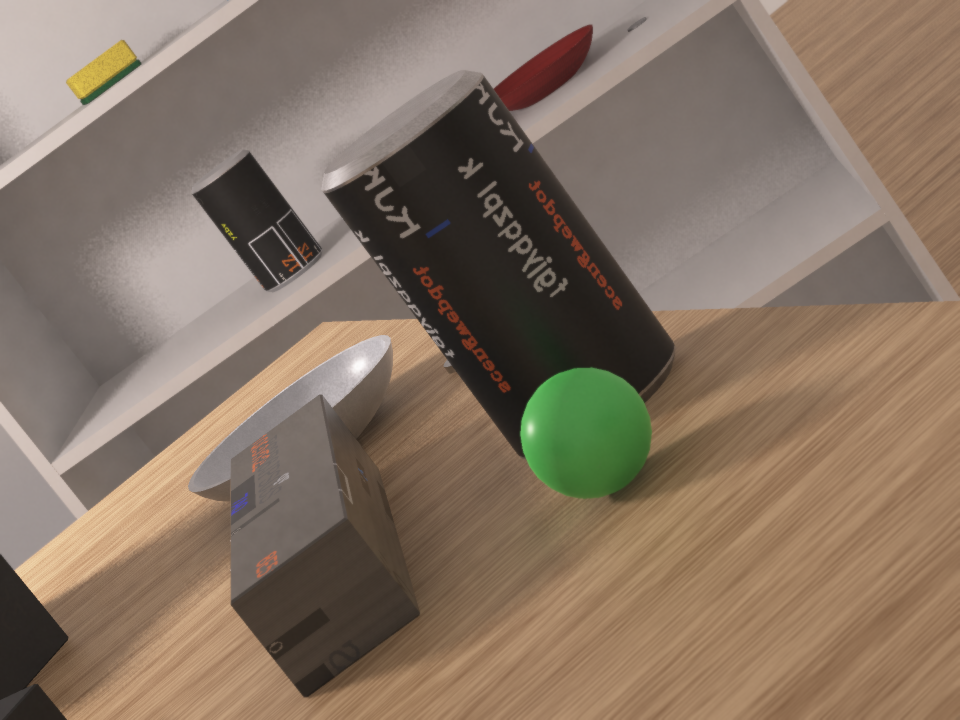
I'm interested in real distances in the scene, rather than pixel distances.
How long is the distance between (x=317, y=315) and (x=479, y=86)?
1.510 metres

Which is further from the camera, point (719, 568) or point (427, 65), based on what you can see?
point (427, 65)

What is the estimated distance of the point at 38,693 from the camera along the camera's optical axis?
785 millimetres

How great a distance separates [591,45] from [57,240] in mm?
571

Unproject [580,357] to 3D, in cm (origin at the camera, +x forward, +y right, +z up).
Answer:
(71.3, 3.3, 0.1)

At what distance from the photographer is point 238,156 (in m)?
1.990

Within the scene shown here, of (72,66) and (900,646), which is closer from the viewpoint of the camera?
(900,646)

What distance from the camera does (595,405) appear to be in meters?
0.646

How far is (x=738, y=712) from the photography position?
1.583 feet

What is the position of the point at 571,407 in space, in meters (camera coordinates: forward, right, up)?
(0.646, 0.027, -0.014)

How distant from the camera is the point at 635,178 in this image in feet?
7.129

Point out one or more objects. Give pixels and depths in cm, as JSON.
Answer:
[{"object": "box", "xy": [315, 548], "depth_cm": 67.5}]

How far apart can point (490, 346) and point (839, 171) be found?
145.2cm

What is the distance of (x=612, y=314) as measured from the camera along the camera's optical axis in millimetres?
719

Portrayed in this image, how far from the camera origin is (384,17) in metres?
2.132

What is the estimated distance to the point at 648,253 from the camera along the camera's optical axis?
2.193m

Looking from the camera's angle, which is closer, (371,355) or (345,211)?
(345,211)

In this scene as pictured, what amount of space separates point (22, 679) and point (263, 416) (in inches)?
6.41
